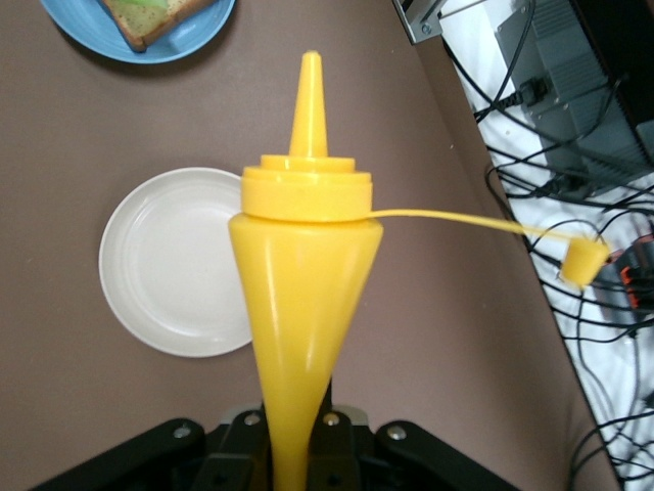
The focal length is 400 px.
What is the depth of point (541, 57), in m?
0.46
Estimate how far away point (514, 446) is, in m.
0.53
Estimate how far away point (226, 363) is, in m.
0.45
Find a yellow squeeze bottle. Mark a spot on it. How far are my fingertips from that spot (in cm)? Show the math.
Where the fingertips would meet: at (303, 391), depth ≈ 16.4 cm
Yellow squeeze bottle: at (305, 237), depth ≈ 9.7 cm
Forward = object depth - fingertip depth = 9.7 - 16.4 = -6.7 cm
Right of the fingertips ≈ 0.5 cm
Down from the fingertips ≈ -6.2 cm
Straight-line distance = √(forward² + right² + down²) = √((-6.7)² + 0.5² + (-6.2)²) = 9.1 cm
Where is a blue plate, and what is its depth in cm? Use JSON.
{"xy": [85, 20], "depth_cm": 39.1}
